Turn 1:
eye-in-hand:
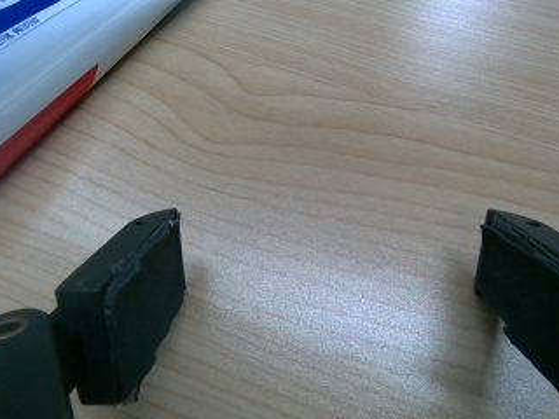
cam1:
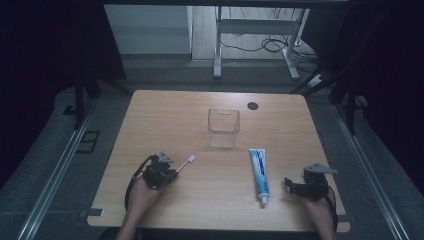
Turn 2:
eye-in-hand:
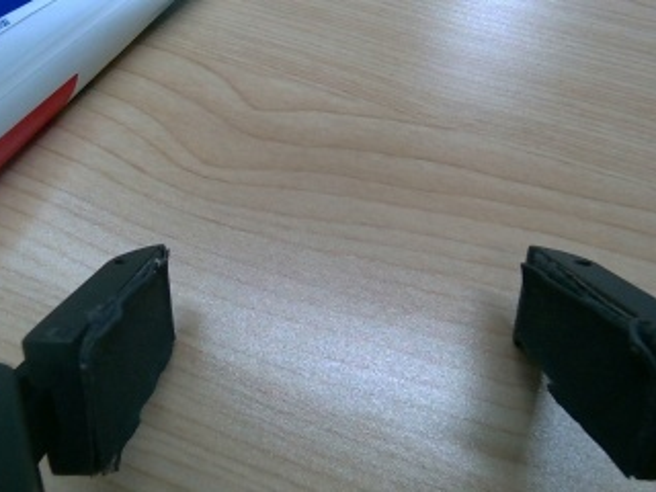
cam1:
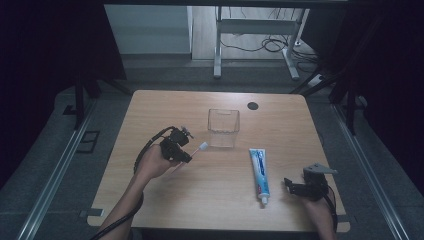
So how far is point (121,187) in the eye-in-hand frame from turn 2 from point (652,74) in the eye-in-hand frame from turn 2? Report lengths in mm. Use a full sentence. distance from point (121,187) in the eye-in-hand frame from turn 2 to point (652,74) in the eye-in-hand frame from turn 2 is roughly 171 millimeters
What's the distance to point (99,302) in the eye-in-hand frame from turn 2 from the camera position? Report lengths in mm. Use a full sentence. Point (99,302) in the eye-in-hand frame from turn 2 sits 64 millimeters from the camera.
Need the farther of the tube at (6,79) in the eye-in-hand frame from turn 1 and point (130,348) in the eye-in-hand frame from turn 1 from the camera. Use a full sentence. Between the tube at (6,79) in the eye-in-hand frame from turn 1 and point (130,348) in the eye-in-hand frame from turn 1, the greater distance from the camera belongs to the tube at (6,79) in the eye-in-hand frame from turn 1.
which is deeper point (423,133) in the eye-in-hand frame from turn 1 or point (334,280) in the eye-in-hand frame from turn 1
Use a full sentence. Out of point (423,133) in the eye-in-hand frame from turn 1 and point (334,280) in the eye-in-hand frame from turn 1, the one further from the camera is point (423,133) in the eye-in-hand frame from turn 1.
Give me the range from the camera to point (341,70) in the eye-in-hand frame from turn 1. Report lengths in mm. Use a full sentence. The depth at point (341,70) in the eye-in-hand frame from turn 1 is 142 millimeters.
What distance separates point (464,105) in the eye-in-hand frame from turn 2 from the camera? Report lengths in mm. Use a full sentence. Point (464,105) in the eye-in-hand frame from turn 2 appears at a camera distance of 141 millimeters.
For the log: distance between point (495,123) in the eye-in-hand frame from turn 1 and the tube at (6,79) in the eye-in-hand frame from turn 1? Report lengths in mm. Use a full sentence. Measured point to point, point (495,123) in the eye-in-hand frame from turn 1 and the tube at (6,79) in the eye-in-hand frame from turn 1 are 155 millimeters apart.
